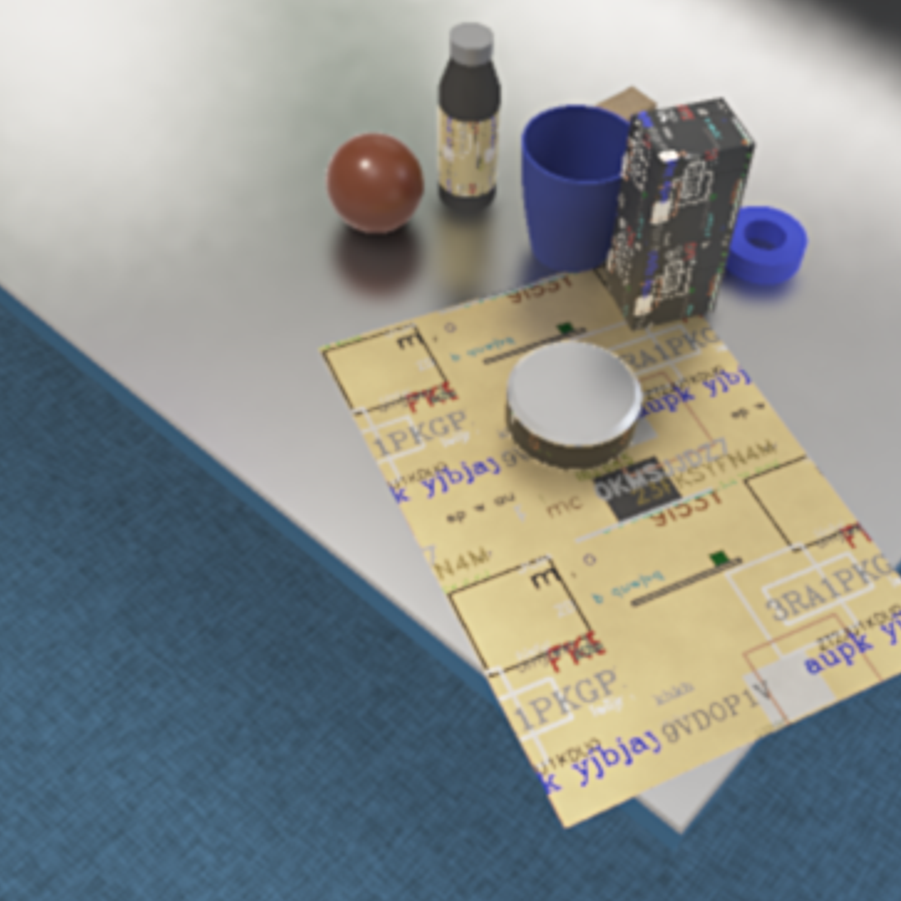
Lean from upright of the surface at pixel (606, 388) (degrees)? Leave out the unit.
90
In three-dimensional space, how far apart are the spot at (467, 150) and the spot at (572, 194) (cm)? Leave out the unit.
10.2
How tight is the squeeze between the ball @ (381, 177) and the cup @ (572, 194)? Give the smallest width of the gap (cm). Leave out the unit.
7.1
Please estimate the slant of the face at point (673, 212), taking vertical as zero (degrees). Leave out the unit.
0
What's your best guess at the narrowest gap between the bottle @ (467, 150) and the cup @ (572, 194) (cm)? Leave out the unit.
3.0
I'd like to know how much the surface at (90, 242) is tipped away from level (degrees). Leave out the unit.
0
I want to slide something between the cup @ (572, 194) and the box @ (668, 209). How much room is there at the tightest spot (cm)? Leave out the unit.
0.6
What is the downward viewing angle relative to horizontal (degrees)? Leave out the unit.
53
